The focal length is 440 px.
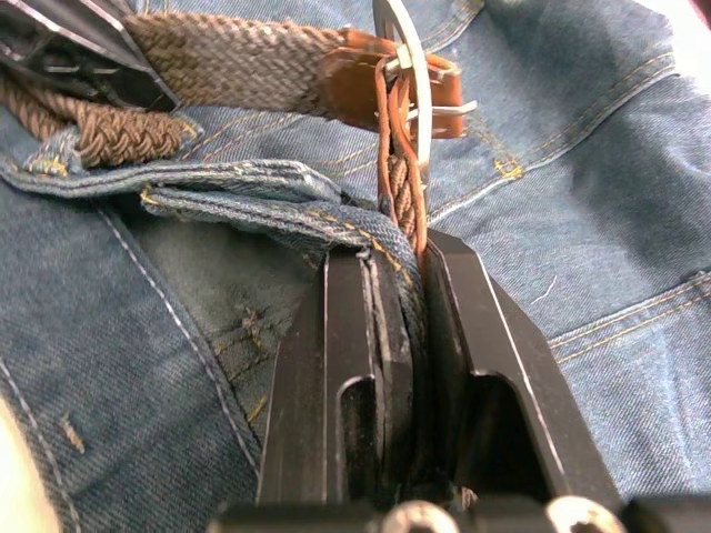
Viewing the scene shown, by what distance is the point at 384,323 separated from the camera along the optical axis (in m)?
0.066

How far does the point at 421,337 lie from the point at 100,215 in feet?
0.330

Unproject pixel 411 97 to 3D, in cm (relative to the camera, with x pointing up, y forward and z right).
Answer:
(3.6, 9.6, 1.3)

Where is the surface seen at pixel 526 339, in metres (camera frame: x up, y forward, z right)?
(-0.011, 0.062, 0.024)

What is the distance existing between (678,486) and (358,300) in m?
0.149

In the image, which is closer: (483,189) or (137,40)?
(137,40)

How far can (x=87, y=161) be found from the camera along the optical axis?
117mm

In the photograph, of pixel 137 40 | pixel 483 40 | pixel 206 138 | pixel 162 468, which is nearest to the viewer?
pixel 162 468

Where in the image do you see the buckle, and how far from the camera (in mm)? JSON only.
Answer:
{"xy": [402, 56], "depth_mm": 94}

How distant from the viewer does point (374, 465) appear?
0.200ft

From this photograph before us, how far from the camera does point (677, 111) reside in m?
0.202

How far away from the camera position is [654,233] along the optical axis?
0.666ft

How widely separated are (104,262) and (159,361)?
0.033 metres

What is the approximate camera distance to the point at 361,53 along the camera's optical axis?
10.1 centimetres

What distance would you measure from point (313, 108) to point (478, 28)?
7.40 inches

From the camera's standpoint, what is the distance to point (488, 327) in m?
0.062

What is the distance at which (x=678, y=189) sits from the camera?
200 mm

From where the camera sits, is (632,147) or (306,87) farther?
(632,147)
